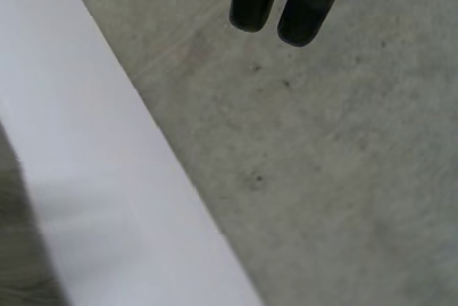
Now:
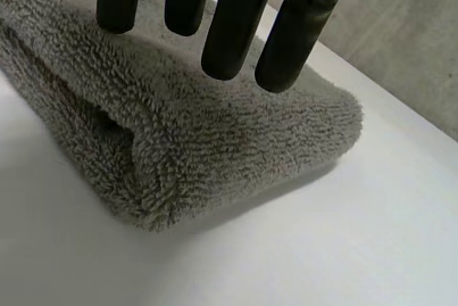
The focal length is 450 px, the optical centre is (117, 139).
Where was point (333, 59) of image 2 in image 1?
[115, 76]
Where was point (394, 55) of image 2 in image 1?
[167, 88]
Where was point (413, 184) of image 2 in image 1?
[77, 199]
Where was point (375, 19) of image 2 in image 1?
[162, 51]
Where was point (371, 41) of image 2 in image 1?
[154, 70]
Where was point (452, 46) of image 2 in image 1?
[209, 94]
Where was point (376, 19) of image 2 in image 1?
[163, 51]
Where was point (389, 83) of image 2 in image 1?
[157, 113]
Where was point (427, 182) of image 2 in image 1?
[102, 202]
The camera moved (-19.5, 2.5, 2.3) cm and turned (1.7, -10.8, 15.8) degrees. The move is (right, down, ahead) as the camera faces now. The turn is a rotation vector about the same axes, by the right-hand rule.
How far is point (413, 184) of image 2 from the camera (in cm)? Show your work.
In image 1: (77, 199)
Lens distortion: small
With the camera's turn undone = (77, 199) rotated by (-1.7, 10.8, -15.8) degrees = (181, 210)
Shift in x = 181 − 413 = -232 px
Pixels from centre = 181 − 117 = 64 px
Depth = (focal length × move right − pixels from centre × move ahead) ÷ shift = (450 × (-19.5) − 64 × 2.3) ÷ (-232) = (-8775 − 147.2) ÷ (-232) = -8922.2 ÷ (-232) = 38.5 cm
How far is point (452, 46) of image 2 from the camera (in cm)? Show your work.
In image 1: (209, 94)
Lens distortion: too large to triangulate
Depth by eye ≈ 53.1 cm
